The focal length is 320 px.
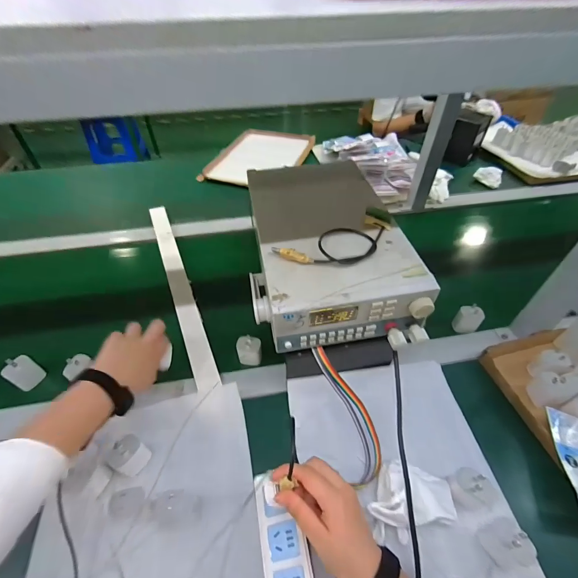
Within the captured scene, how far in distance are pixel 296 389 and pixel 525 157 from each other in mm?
1075

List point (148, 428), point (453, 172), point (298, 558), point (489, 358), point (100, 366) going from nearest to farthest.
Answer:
1. point (298, 558)
2. point (100, 366)
3. point (148, 428)
4. point (489, 358)
5. point (453, 172)

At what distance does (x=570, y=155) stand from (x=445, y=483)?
115.6 cm

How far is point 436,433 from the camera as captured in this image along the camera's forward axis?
473mm

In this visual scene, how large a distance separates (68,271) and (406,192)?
1.080 metres

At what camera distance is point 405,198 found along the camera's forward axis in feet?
2.882

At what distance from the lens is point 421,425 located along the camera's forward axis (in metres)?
0.481

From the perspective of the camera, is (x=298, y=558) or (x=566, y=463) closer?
(x=298, y=558)

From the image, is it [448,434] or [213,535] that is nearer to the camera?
[213,535]

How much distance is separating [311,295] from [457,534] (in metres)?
0.343

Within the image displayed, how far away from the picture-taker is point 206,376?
1.717ft

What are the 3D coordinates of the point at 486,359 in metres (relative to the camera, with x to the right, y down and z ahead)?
(0.332, 0.119, 0.536)

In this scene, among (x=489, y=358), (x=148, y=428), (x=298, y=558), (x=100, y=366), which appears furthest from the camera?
(x=489, y=358)

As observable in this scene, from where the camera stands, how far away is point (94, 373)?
0.377m

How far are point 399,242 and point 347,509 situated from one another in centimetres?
34.0

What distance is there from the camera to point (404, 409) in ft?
1.635

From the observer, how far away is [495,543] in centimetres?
36.5

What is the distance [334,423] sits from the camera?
469 millimetres

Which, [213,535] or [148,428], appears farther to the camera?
[148,428]

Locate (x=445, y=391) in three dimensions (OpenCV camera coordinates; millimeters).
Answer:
(252, 165, 513)

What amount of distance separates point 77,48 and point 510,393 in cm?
65.5

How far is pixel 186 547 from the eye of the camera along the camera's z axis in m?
0.382

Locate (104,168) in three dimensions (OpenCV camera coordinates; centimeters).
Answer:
(-62.3, -40.8, 107.8)
